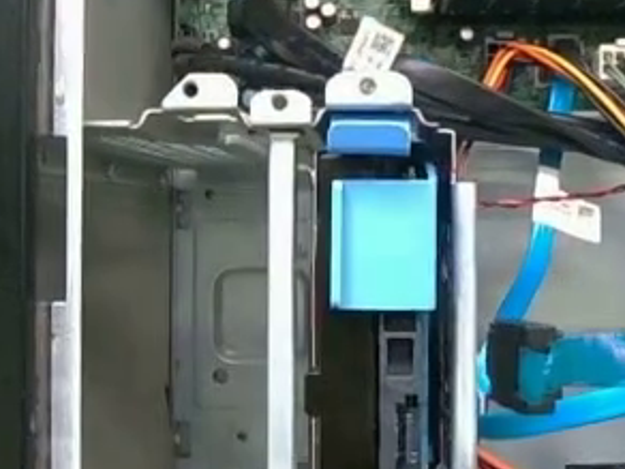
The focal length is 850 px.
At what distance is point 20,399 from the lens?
0.162 meters

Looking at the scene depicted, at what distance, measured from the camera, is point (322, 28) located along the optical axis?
1.019ft

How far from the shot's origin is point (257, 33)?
26.7cm

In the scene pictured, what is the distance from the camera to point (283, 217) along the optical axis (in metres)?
0.177

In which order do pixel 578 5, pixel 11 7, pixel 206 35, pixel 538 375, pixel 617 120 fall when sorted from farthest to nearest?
pixel 206 35
pixel 578 5
pixel 617 120
pixel 538 375
pixel 11 7

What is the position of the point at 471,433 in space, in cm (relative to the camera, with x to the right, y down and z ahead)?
(3.4, 4.2, 18.1)

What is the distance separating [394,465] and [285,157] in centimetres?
6.7

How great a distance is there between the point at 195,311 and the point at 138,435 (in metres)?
0.064

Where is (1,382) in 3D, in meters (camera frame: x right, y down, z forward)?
(-0.057, 0.027, 0.162)

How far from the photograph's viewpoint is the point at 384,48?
0.239m

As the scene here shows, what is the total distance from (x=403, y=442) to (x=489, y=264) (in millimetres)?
156

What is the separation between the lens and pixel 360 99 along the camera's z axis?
6.66 inches

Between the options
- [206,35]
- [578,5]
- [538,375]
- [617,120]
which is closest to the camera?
[538,375]

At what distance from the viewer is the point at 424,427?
0.179m

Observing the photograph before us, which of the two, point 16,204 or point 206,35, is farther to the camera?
point 206,35

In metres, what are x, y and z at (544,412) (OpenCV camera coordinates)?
(0.057, 0.043, 0.206)

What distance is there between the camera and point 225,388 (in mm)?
332

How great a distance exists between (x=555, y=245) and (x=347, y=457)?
0.175 m

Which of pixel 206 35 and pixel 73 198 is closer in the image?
pixel 73 198

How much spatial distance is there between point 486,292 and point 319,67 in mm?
118

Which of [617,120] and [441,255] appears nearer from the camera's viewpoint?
[441,255]

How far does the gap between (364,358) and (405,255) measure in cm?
2.3

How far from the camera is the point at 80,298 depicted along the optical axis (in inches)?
6.62
